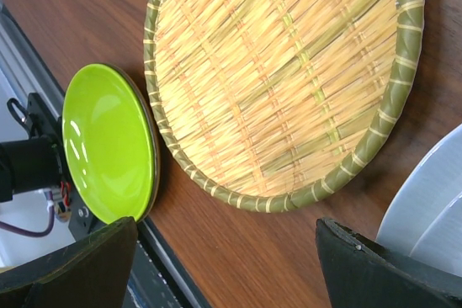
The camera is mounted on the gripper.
In the frame, the woven yellow plate @ <279, 77> relative to the lime green plate @ <111, 146> is on the right.
Direction to move the gripper sideways, away from the white plate @ <457, 161>: left.
toward the white plate @ <457, 161>, the camera-relative depth direction for the lime green plate @ <111, 146>: closer
Pushing the white plate @ <457, 161> to the woven yellow plate @ <279, 77> moves it, in depth from the camera, farther
Along the image's vertical axis, the lime green plate @ <111, 146> is displaced from the woven yellow plate @ <279, 77> in this direction: down.
The answer for where the white plate @ <457, 161> is vertically in the image relative to the woven yellow plate @ <279, 77> is down.
